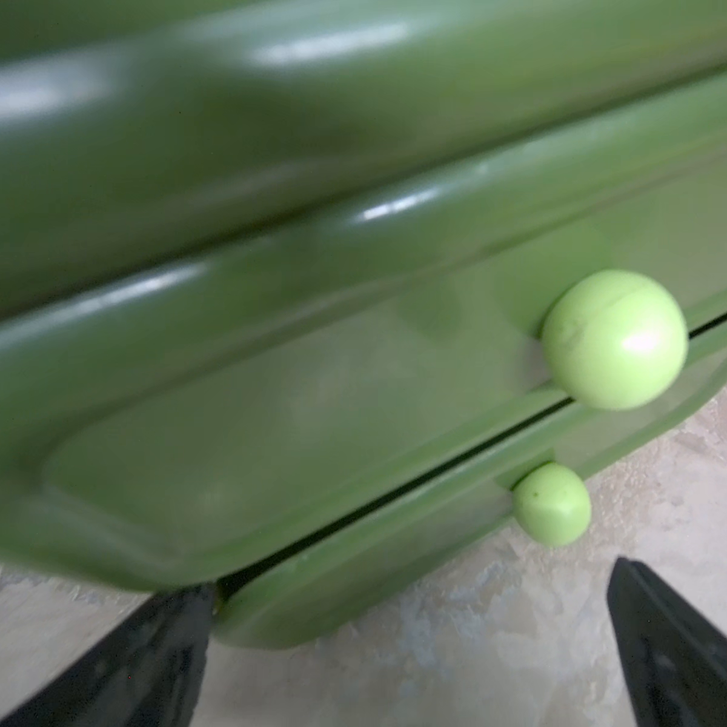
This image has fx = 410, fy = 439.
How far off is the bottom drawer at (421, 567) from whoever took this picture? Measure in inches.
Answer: 5.7in
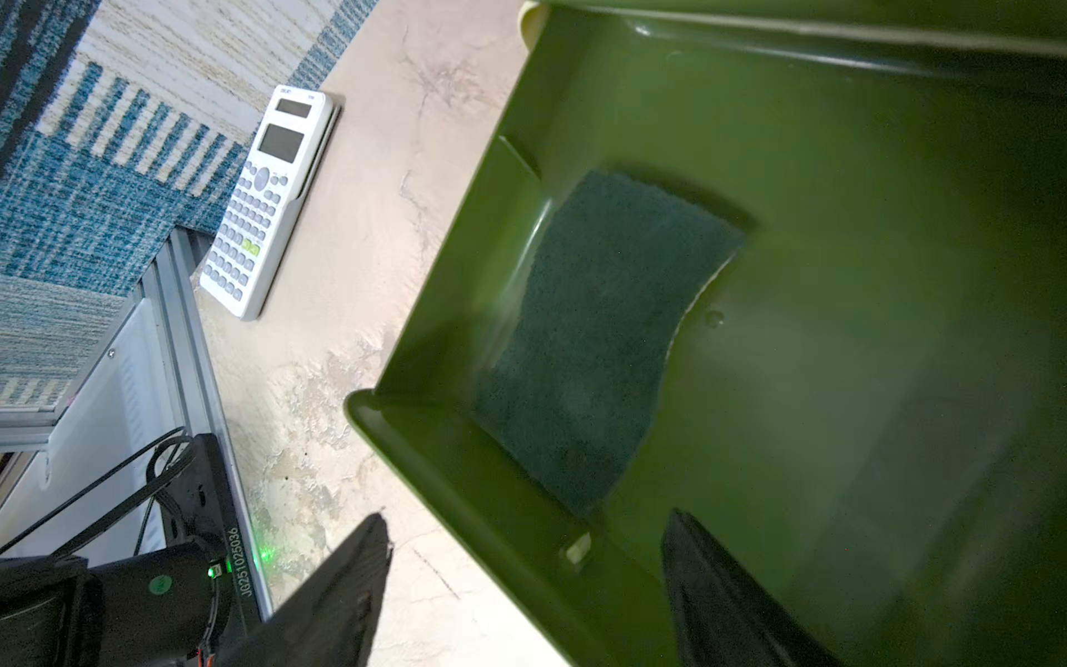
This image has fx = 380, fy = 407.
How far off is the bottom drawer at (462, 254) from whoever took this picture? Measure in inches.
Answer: 6.6in
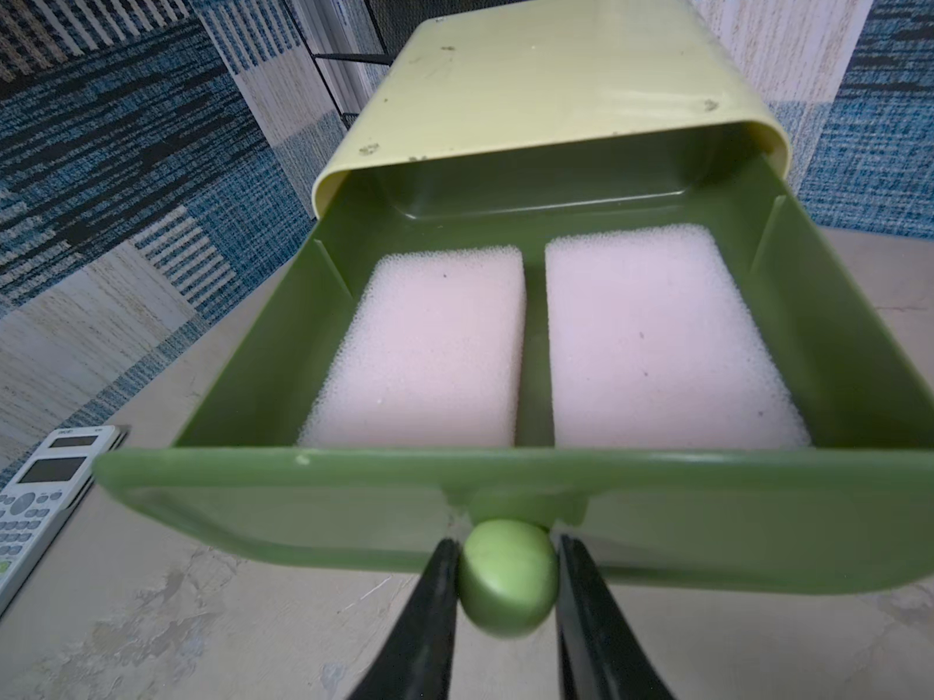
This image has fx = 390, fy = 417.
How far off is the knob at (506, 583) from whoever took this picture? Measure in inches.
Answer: 3.2in
